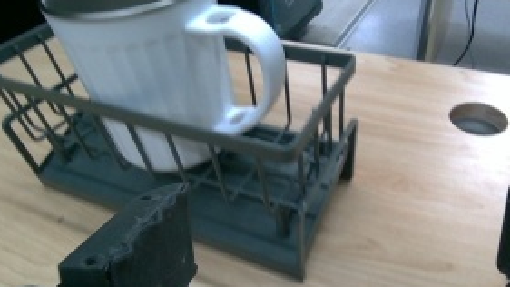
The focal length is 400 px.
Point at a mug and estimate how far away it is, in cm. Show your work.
Position in the image: (138, 20)
Opposite edges: (42, 12), (284, 63)
Apparent span = sqrt((284 - 42)**2 + (63 - 12)**2) = 247 px
Real span ~ 11.3 cm
Distance from the camera = focal length * real span / apparent span = 400 * 11.3 / 247 = 18.3 cm
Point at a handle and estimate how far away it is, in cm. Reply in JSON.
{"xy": [229, 20], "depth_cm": 19.4}
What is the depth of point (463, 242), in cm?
25.7
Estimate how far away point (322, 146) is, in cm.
27.0
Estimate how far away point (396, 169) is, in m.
0.309
